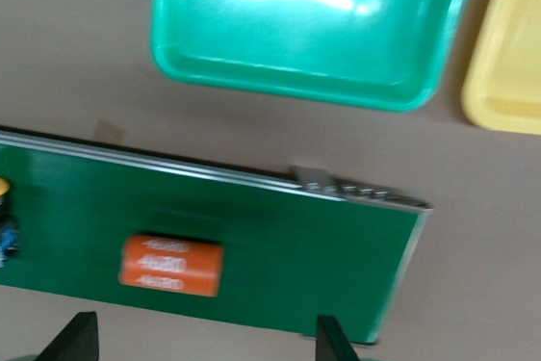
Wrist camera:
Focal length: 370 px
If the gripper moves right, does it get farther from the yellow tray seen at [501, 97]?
nope
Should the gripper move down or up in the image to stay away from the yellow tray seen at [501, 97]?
down
